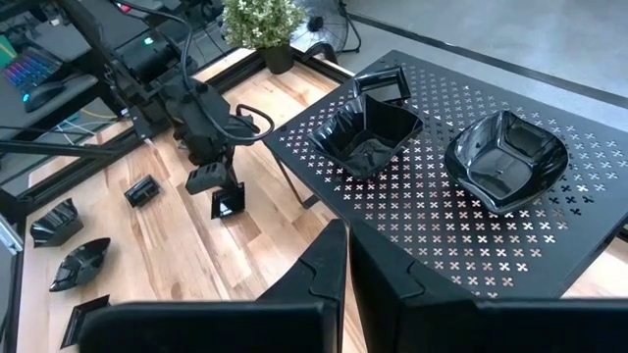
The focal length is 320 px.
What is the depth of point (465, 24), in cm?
226.3
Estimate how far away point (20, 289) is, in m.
0.565
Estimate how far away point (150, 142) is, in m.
0.758
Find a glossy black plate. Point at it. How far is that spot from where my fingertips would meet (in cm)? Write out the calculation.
Where the fingertips would meet: pixel (351, 230), depth ~ 10.9 cm
Glossy black plate: pixel (506, 158), depth ~ 27.1 cm
Forward = object depth - fingertip depth = 27.1 - 10.9 = 16.2 cm
Right of the fingertips ~ 14.9 cm
Down from the fingertips ~ -3.4 cm
Distance = sqrt(forward**2 + right**2 + down**2) = sqrt(16.2**2 + 14.9**2 + (-3.4)**2) = 22.3 cm
